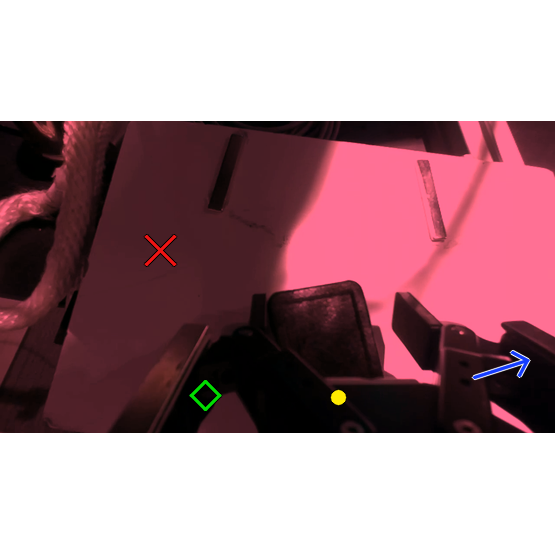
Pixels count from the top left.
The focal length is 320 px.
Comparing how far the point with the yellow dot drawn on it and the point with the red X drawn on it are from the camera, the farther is the point with the red X drawn on it.
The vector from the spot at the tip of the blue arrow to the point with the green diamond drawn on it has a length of 11.1 cm.
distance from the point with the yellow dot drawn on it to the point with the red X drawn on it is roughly 15.3 cm
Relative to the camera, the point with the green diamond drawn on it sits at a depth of 11.5 cm.
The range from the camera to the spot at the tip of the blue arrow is 10.6 cm.
